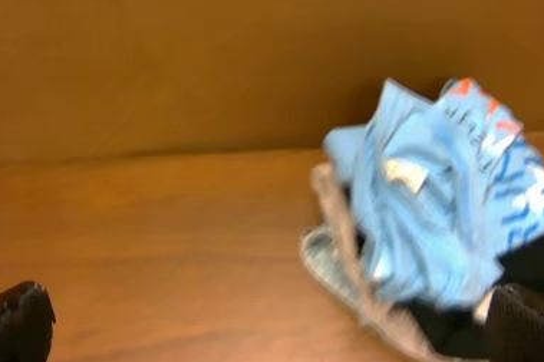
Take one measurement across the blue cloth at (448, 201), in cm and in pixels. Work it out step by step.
True size: about 19.2 cm
Opposite edges: (413, 92), (480, 298)
Apparent size = sqrt((480 - 413)^2 + (298 - 92)^2) = 217 px
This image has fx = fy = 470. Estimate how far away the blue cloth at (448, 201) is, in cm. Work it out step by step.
Distance from the camera = focal length * true size / apparent size = 470 * 19.2 / 217 = 41.6 cm
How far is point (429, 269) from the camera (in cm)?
39.5
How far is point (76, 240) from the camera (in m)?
0.632
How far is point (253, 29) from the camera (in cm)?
50.0
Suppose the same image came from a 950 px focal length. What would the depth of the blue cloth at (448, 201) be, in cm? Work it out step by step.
Distance from the camera = focal length * true size / apparent size = 950 * 19.2 / 217 = 84.1 cm
